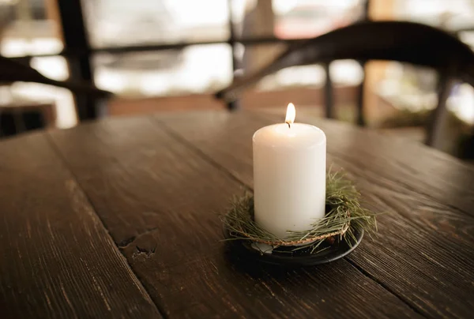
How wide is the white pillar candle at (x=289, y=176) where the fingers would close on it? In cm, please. Somewhere near 6.4 centimeters.
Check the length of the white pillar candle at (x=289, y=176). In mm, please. It measures roughly 121 millimeters.
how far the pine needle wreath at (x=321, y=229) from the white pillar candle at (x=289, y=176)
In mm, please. That's roughly 59 millimeters.
